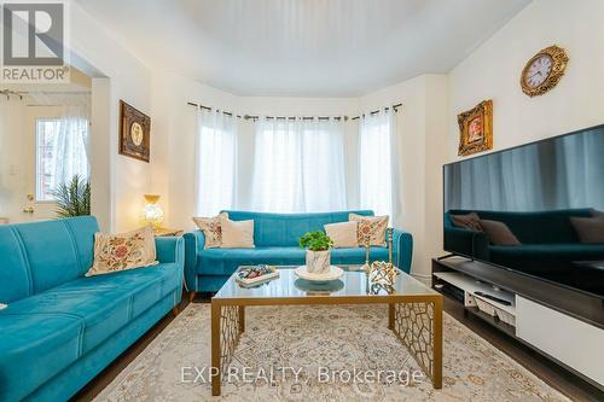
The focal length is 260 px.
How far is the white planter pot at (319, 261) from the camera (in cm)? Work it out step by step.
Opposite edges: (305, 262), (330, 262)
True size ≈ 16.7 cm
Apparent size = 330 − 305 = 25 px
Distance = focal length × true size / apparent size = 260 × 16.7 / 25 = 173.7 cm
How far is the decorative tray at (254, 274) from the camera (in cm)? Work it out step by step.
Opposite edges: (235, 278), (278, 273)
True size ≈ 30.6 cm
Apparent size = √((278 − 235)² + (278 − 273)²) = 43 px
Distance = focal length × true size / apparent size = 260 × 30.6 / 43 = 185.0 cm
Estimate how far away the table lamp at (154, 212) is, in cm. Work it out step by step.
Opposite edges: (153, 193), (154, 226)
True size ≈ 38.6 cm
Apparent size = √((154 − 153)² + (226 − 193)²) = 33 px
Distance = focal length × true size / apparent size = 260 × 38.6 / 33 = 304.1 cm
